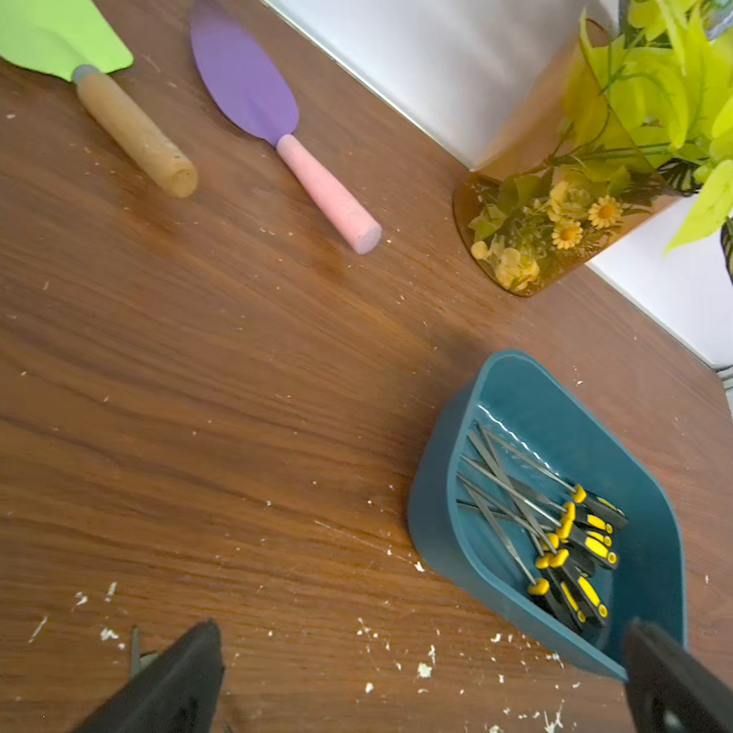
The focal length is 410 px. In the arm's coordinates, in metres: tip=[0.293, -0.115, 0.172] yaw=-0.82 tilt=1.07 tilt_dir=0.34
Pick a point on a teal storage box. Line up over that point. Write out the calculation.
Teal storage box: pixel (516, 398)
Where the gripper would land: (236, 627)
Gap right in the image ≈ 0.189 m
Gap up in the image ≈ 0.160 m
Image right, in the arm's axes = (cos(yaw), sin(yaw)) = (cos(-0.82), sin(-0.82)) = (0.682, -0.731)
Image up, in the arm's axes = (-sin(yaw), cos(yaw)) = (0.731, 0.682)
Move = gap right × image right + gap up × image up = 0.189 × (0.682, -0.731) + 0.160 × (0.731, 0.682) = (0.246, -0.029) m
New position = tip + move = (0.293, -0.115) + (0.246, -0.029) = (0.539, -0.144) m
Length of the move = √(0.246² + (-0.029)²) = 0.248 m
Lined up before moving (within 0.02 m)? 0.248 ≥ 0.02, so no
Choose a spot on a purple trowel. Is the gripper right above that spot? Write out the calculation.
Purple trowel: pixel (247, 87)
Where the gripper would land: (236, 627)
Gap right in the image ≈ -0.062 m (measured in the arm's xy plane; from this camera angle, the point appears right of the landing spot)
Gap up in the image ≈ 0.349 m
Image right, in the arm's axes = (cos(yaw), sin(yaw)) = (cos(-0.82), sin(-0.82)) = (0.682, -0.731)
Image up, in the arm's axes = (-sin(yaw), cos(yaw)) = (0.731, 0.682)
Move = gap right × image right + gap up × image up = -0.062 × (0.682, -0.731) + 0.349 × (0.731, 0.682) = (0.213, 0.283) m
New position = tip + move = (0.293, -0.115) + (0.213, 0.283) = (0.506, 0.168) m
Length of the move = √(0.213² + 0.283²) = 0.354 m
Lined up (within 0.02 m)? 0.354 ≥ 0.02, so no
